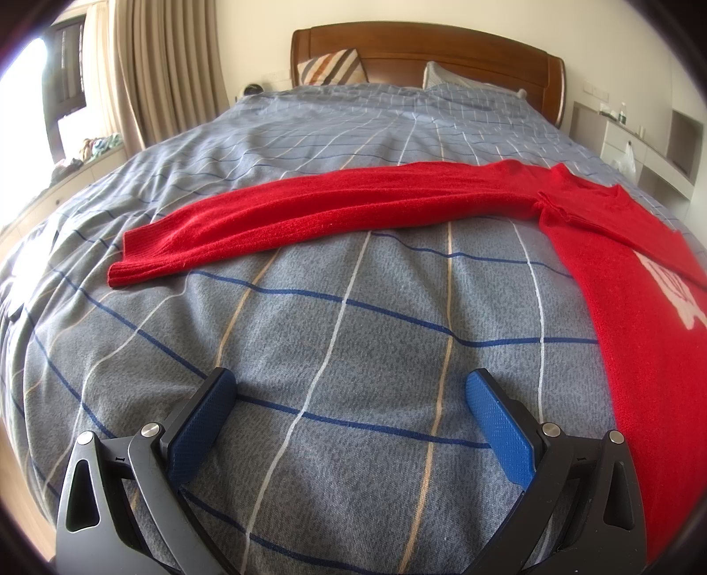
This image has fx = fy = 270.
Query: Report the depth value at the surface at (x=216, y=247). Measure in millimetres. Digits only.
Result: 141
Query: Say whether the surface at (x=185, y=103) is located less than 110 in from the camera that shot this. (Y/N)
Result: Y
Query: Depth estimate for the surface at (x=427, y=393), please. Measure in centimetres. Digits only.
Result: 8
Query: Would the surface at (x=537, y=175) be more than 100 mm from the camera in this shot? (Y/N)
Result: Y
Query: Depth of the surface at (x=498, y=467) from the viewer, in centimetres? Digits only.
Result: 6
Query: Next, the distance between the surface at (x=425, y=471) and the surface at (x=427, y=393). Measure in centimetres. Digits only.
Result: 3
